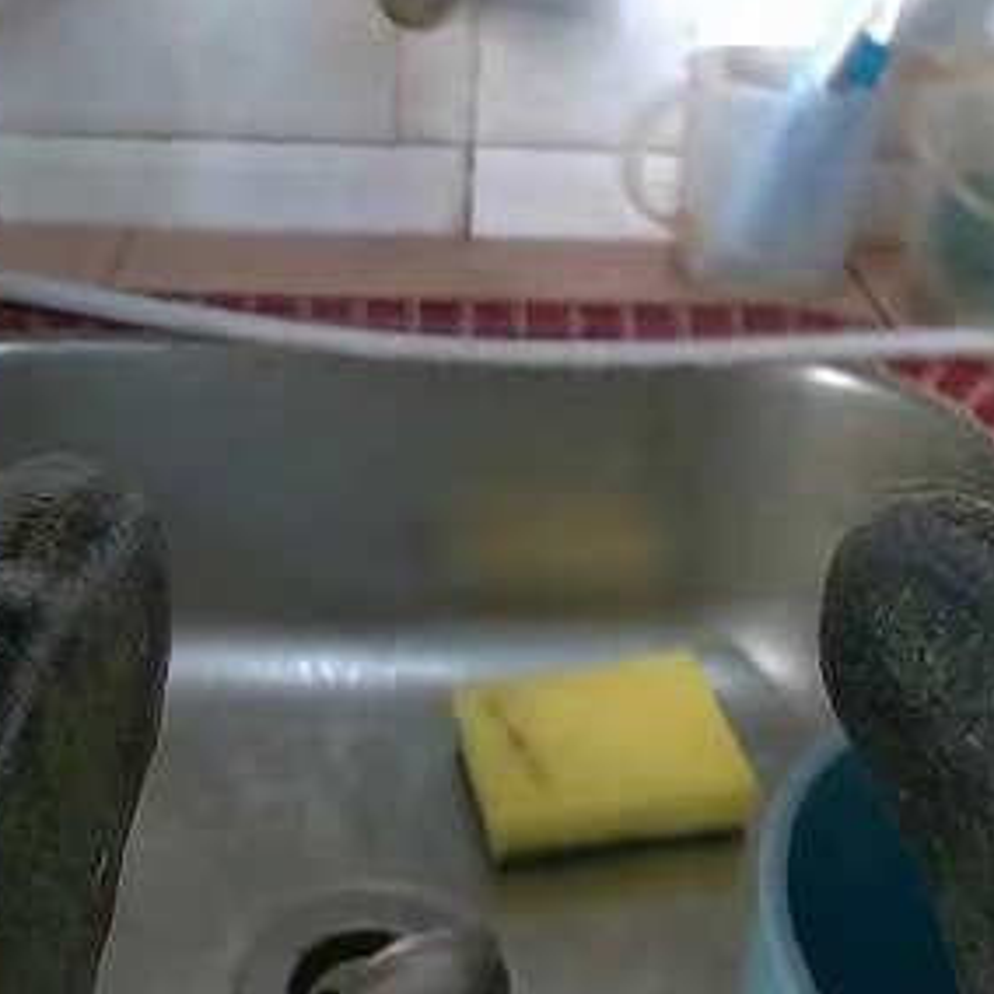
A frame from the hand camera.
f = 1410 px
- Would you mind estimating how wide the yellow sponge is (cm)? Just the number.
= 9.8
